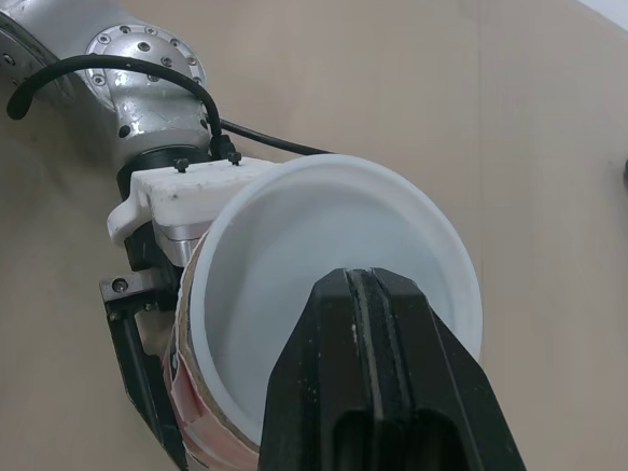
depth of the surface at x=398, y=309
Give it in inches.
2.8
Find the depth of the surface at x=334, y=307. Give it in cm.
7.3
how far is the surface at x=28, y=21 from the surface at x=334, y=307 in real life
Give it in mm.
211
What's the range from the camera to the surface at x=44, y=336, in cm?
20.4
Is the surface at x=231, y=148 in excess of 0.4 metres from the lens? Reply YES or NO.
NO
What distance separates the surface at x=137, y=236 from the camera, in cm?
19.7
